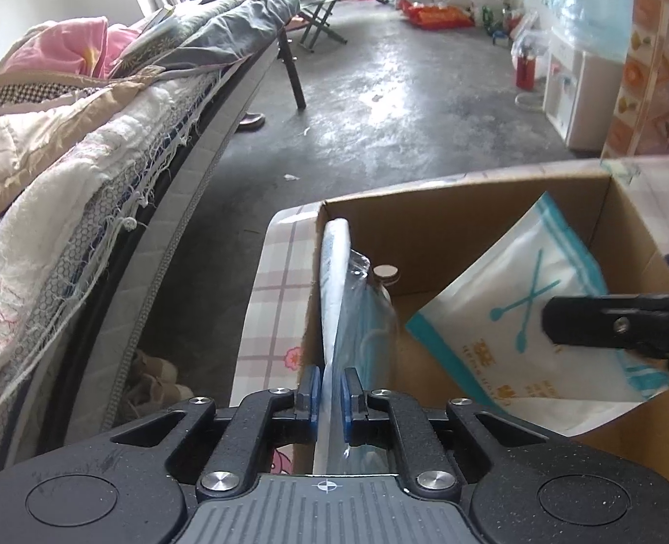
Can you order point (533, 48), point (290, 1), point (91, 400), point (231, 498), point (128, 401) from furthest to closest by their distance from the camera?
point (533, 48)
point (290, 1)
point (128, 401)
point (91, 400)
point (231, 498)

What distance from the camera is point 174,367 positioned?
2.456 feet

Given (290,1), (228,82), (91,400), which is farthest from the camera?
(290,1)

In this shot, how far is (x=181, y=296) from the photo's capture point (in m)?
0.894

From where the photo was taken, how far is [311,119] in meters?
1.298

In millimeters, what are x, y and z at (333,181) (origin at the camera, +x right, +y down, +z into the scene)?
(-4, -266, 1047)

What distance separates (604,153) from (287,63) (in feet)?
3.693

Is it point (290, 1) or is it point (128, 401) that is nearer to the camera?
point (128, 401)

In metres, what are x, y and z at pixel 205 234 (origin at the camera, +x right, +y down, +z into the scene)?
(-0.375, -0.113, 1.016)

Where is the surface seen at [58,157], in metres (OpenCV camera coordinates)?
(-0.355, -0.153, 0.356)

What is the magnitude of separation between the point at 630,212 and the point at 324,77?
5.355ft

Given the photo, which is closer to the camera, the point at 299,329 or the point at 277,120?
the point at 299,329

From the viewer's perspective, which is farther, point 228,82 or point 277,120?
point 277,120

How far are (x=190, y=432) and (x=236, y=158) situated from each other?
50.18 inches

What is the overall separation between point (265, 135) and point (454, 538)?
54.48 inches

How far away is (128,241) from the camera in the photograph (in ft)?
1.585

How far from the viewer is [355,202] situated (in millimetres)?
231

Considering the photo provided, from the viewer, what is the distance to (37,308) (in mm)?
278

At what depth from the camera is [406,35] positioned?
5.801 ft

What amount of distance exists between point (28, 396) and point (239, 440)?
1.126 ft

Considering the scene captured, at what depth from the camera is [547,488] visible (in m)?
0.051

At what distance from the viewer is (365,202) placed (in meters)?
0.230

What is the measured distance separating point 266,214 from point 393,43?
1.372 meters
